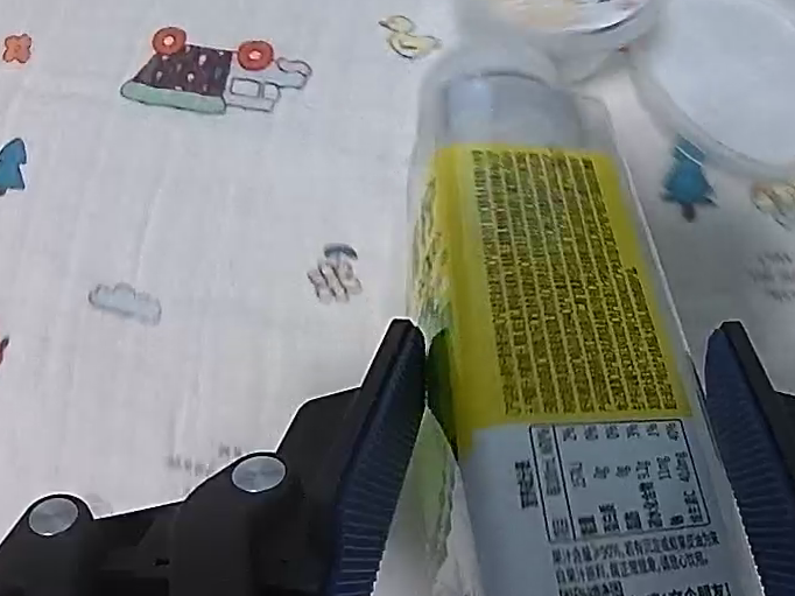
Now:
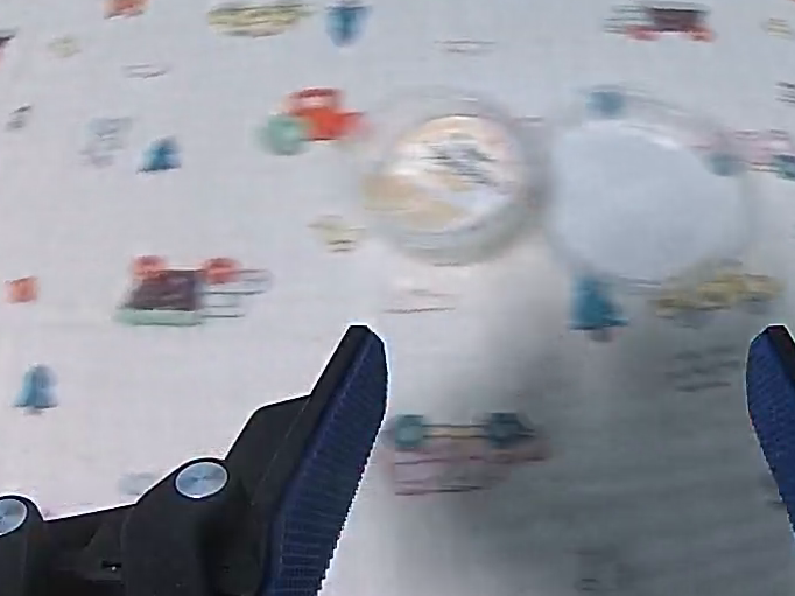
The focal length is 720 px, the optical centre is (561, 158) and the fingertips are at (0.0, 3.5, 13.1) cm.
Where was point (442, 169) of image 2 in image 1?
out of view
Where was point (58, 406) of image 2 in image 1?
[30, 189]
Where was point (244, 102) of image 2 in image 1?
out of view
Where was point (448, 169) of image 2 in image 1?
out of view
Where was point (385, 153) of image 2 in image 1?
out of view
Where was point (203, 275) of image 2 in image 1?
[235, 58]
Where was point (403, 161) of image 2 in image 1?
out of view
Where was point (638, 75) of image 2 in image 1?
out of view
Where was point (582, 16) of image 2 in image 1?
out of view
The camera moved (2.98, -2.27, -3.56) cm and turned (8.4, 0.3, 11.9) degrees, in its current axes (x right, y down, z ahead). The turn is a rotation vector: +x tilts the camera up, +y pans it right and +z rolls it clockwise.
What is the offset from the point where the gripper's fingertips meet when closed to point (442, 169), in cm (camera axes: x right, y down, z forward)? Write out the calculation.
In image 1: out of view, so can't triangulate
Depth ~ 27.3 cm
Right of the camera = (x - centre x) * depth / focal length = (442 - 561) * 27.3 / 720 = -4.5 cm
Down from the camera = (y - centre y) * depth / focal length = (169 - 158) * 27.3 / 720 = 0.4 cm
From the fingertips = (right, down, depth) - fingertips = (-4.5, 0.4, 27.3) - (0.0, 3.5, 13.1) = (-4.5, -3.1, 14.2) cm
Between the fingers? no
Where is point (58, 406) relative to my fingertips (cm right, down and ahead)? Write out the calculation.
In image 1: (30, 189)
Lens distortion: too large to triangulate
Depth ~ 19.7 cm
Right of the camera ~ -17.7 cm
Down from the camera ~ 8.8 cm
From the fingertips = (right, down, depth) - fingertips = (-17.7, 8.8, 19.7) - (0.0, 3.5, 13.1) = (-17.7, 5.3, 6.6) cm
Between the fingers? no
